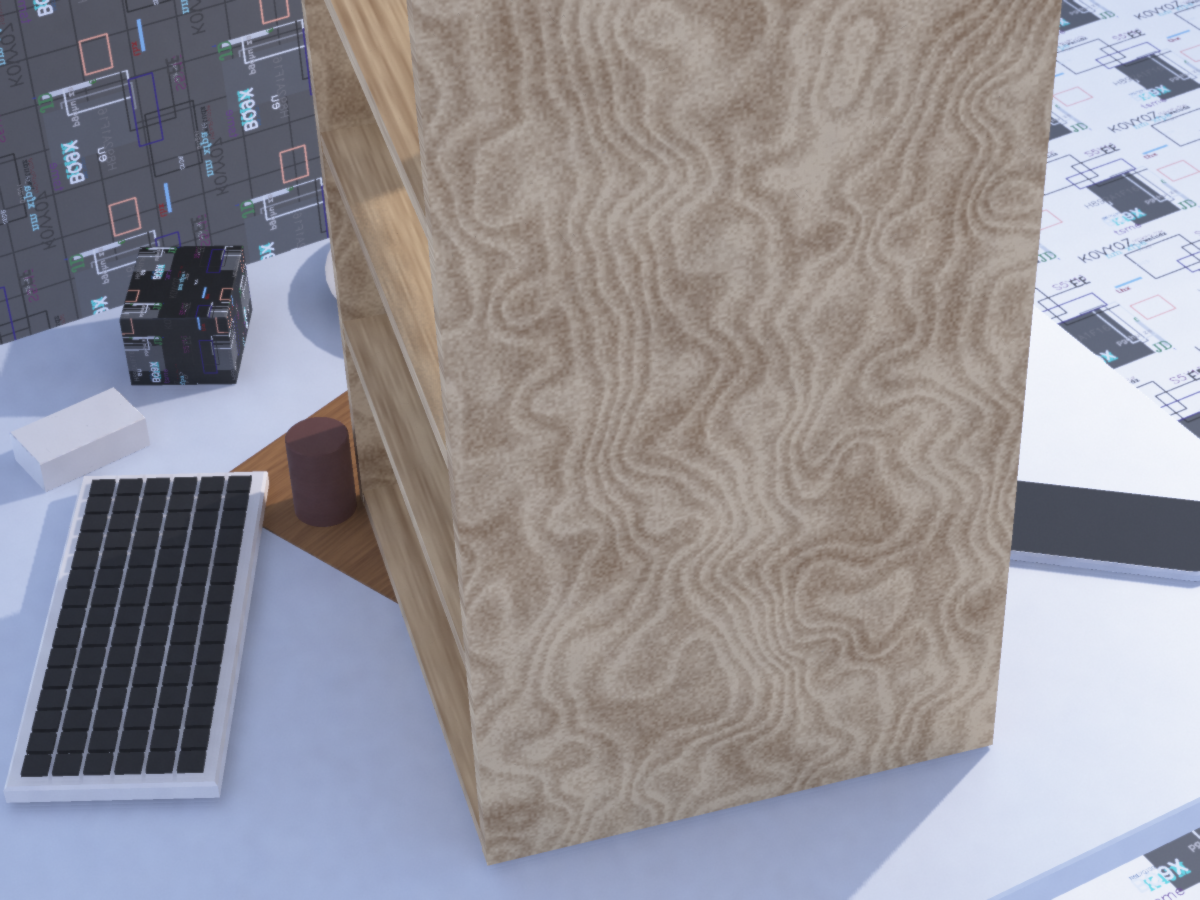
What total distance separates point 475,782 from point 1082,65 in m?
2.596

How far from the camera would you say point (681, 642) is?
141.3 cm

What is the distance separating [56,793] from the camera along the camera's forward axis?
4.995 feet

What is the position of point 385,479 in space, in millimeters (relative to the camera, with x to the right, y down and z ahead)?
(-148, 20, 1732)

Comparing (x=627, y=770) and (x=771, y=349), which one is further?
(x=627, y=770)

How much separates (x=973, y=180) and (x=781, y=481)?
0.651ft

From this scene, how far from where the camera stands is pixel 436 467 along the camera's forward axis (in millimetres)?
1521

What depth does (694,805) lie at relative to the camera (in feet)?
4.914

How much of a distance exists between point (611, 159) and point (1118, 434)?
69.1 centimetres

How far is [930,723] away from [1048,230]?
208.5cm

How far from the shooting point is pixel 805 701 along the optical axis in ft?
4.825

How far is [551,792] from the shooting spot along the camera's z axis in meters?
1.456

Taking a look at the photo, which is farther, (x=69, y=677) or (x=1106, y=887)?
(x=1106, y=887)

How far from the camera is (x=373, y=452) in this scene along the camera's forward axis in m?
1.715

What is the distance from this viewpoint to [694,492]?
134.8cm

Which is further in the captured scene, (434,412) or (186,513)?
(186,513)

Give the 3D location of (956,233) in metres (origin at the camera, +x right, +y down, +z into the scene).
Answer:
(0.183, -0.111, 1.292)

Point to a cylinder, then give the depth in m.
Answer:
[321, 471], 1.692 m

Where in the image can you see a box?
(186, 315)
